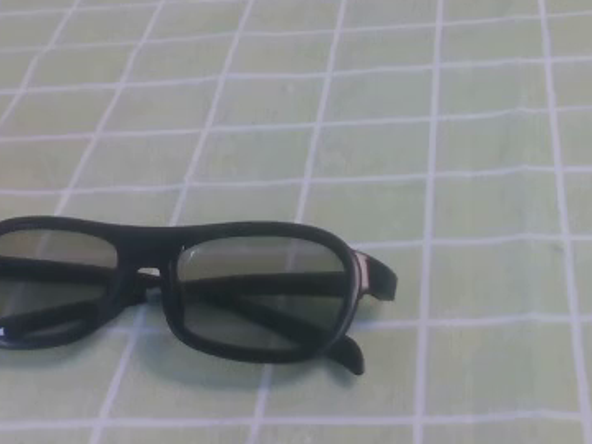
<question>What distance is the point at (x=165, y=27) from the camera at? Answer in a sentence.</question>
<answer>Seen from the camera, the point at (x=165, y=27) lies at a depth of 0.505 meters.</answer>
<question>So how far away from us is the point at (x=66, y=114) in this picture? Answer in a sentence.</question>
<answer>The camera is separated from the point at (x=66, y=114) by 0.454 meters.</answer>
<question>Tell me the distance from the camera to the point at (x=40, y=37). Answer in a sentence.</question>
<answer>The distance between the camera and the point at (x=40, y=37) comes out to 0.517 meters.</answer>
